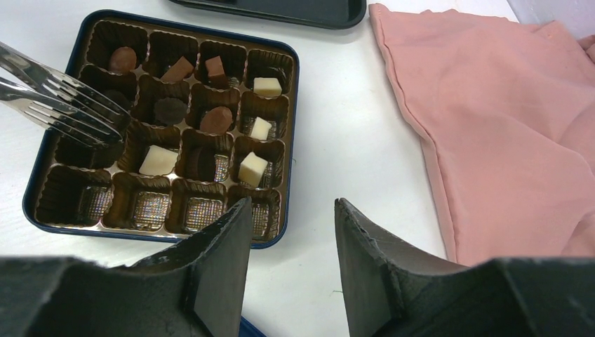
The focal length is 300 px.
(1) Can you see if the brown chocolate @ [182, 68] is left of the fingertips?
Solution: yes
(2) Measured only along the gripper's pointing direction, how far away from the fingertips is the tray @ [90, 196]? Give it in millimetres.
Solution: 62 mm along the approach axis.
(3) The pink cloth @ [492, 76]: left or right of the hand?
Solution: From what I can see, right.
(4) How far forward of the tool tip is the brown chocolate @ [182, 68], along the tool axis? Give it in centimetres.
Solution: Looks like 17.1 cm.
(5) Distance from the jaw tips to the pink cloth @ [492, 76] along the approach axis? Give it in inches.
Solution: 8.7 in along the approach axis.
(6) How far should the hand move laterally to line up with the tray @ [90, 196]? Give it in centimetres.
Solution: About 17.4 cm left, I think.
